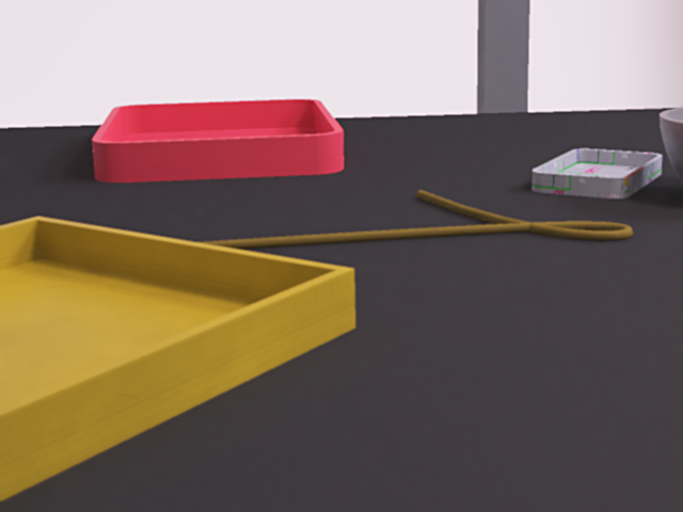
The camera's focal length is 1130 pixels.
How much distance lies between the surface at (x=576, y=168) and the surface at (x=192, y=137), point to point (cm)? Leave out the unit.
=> 32.3
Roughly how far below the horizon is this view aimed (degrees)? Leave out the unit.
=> 15
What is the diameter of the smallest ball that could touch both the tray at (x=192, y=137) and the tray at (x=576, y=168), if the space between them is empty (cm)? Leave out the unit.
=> 14.0
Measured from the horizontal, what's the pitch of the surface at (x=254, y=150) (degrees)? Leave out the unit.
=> 90
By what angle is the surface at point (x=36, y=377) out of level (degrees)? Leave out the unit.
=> 0
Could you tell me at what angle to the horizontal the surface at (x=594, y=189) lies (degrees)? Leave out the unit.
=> 90
